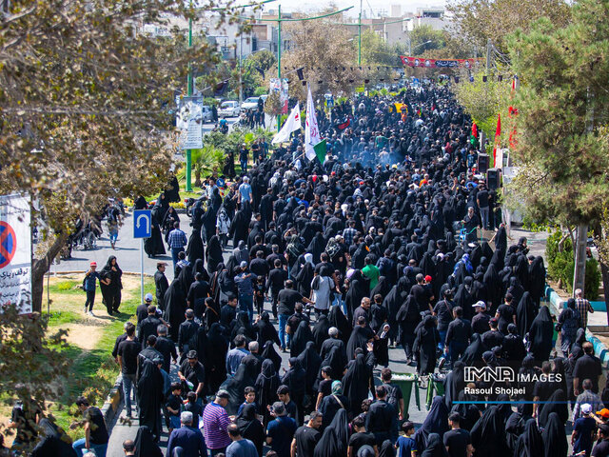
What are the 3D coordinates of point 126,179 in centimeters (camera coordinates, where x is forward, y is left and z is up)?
(1005, 192, 53)

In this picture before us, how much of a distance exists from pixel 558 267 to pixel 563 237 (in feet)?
5.39

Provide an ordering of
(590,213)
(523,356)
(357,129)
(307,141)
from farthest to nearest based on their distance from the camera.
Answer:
(357,129)
(307,141)
(590,213)
(523,356)

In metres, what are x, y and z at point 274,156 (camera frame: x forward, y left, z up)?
(32.60, 1.05, 2.51)

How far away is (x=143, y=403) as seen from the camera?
36.2 ft

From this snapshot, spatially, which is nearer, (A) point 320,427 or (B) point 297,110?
(A) point 320,427

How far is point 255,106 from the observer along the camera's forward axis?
2627 inches

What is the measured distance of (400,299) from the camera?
1487 cm

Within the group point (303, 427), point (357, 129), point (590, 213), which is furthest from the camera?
point (357, 129)

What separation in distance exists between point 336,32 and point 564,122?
3868 cm

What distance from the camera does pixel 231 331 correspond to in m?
12.9

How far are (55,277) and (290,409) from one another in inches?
424

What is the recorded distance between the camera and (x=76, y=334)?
15.6 meters

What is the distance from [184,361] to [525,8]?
80.0 feet

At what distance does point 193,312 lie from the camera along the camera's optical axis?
1364 centimetres

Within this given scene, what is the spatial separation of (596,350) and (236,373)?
676 centimetres

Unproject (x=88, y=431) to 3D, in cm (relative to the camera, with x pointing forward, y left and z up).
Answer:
(953, 221, -207)

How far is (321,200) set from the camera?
23122 millimetres

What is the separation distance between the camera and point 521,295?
15.5 m

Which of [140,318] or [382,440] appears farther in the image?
[140,318]

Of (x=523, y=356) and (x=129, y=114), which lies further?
(x=523, y=356)

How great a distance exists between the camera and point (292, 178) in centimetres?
2566

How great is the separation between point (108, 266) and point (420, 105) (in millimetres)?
44864
